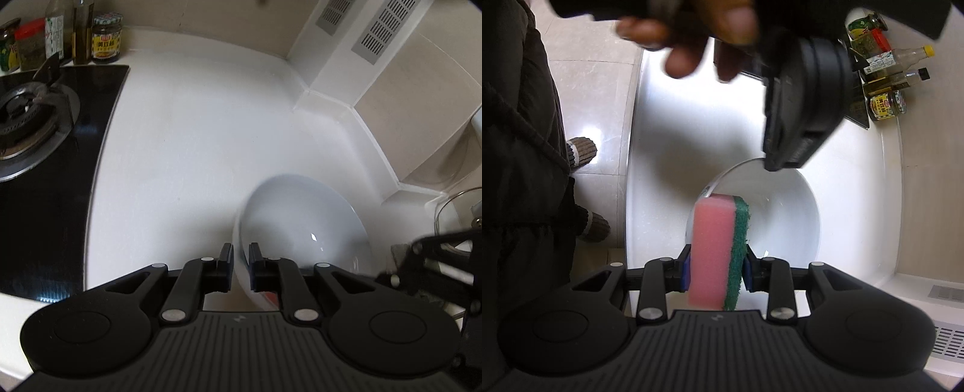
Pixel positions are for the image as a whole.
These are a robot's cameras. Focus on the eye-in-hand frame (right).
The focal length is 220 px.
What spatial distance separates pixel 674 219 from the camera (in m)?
0.236

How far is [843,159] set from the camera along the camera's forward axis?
14.20 inches

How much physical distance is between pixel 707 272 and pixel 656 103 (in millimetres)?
189

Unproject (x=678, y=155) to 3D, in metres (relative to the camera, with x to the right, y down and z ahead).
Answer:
(-0.041, -0.041, 0.237)

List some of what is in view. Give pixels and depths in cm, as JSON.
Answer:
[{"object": "pink-and-green sponge", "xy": [720, 250], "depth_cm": 11.3}]

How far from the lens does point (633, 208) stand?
0.717 ft

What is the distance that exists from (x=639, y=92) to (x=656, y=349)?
0.783 feet

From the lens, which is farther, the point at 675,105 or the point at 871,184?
the point at 871,184

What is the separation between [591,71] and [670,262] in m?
1.120

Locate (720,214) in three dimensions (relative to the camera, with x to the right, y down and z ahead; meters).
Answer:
(0.002, 0.010, 0.114)

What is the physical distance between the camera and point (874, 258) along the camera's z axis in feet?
1.392

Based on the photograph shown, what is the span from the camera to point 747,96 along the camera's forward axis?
0.895ft

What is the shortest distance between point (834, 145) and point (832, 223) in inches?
5.34

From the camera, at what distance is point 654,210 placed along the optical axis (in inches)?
8.98

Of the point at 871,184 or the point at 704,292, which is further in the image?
the point at 871,184

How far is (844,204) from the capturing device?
36.2 centimetres

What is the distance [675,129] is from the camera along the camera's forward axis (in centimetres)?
23.5

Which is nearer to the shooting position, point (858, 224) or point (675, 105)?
point (675, 105)
